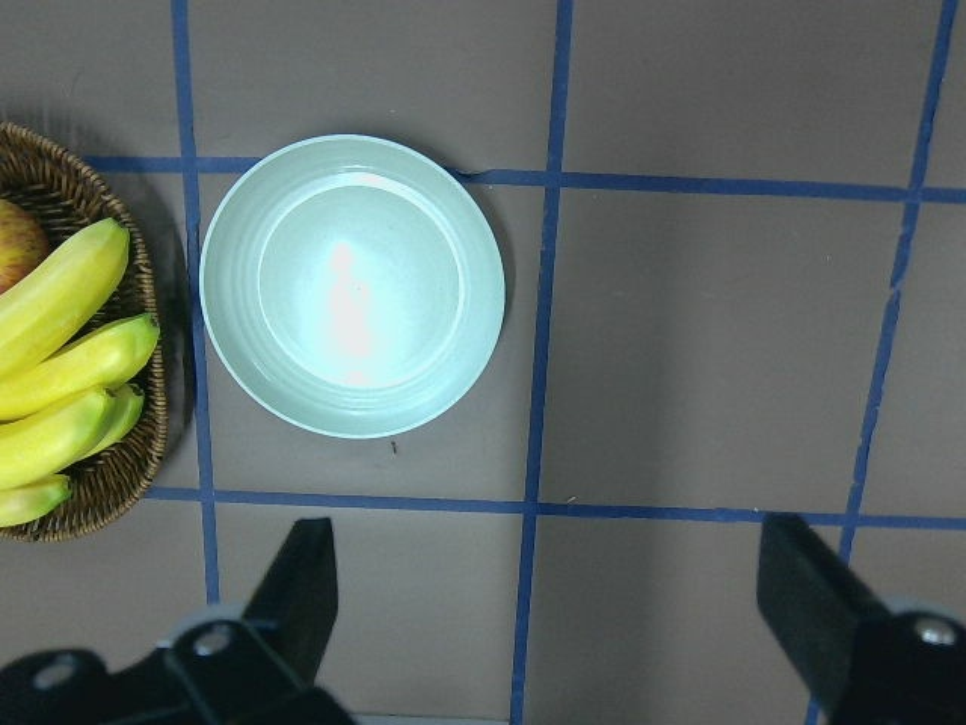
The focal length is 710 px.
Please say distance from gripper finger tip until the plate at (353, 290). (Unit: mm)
roughly 342 millimetres
